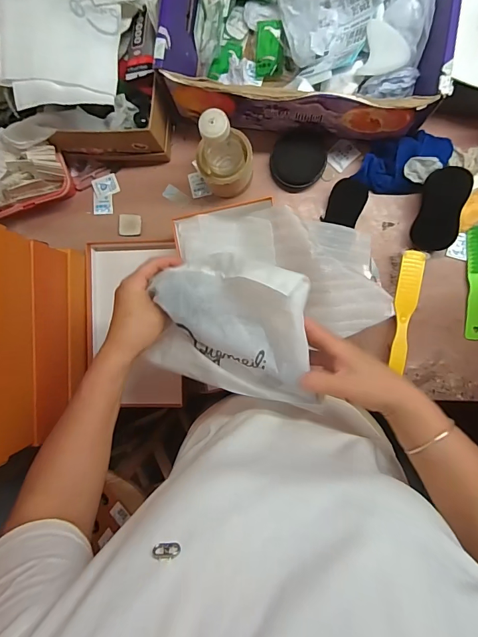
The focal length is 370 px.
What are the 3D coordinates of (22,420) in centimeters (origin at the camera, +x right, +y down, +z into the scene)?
(-28.5, 13.5, 49.5)

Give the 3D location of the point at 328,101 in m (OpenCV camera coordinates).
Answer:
(0.128, -0.309, 0.533)

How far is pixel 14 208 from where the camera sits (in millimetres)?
661

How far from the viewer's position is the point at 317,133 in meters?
0.61

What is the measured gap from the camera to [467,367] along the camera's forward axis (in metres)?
0.64

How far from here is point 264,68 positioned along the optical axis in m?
0.64

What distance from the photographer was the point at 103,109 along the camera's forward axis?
2.125ft

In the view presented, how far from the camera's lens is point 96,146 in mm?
640

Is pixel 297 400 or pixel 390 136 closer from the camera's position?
pixel 297 400

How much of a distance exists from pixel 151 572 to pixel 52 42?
648 mm

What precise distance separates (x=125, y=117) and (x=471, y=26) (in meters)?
0.56

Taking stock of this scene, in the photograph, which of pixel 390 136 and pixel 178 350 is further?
pixel 390 136

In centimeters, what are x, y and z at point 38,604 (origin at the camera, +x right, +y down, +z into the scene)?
(-12.8, 18.2, 23.9)

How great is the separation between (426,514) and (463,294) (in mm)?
467

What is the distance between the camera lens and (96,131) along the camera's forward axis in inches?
24.77

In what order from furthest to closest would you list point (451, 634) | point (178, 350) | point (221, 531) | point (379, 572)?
point (178, 350)
point (221, 531)
point (379, 572)
point (451, 634)

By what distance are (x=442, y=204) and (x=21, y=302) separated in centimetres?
64.9

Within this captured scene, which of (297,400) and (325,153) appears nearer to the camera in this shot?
(297,400)

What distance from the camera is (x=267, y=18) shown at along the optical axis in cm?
63.5

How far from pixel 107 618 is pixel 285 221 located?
494 millimetres

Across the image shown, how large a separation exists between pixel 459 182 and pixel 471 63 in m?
0.18

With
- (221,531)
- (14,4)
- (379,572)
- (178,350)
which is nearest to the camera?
(379,572)

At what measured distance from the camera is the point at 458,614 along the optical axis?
8.43 inches
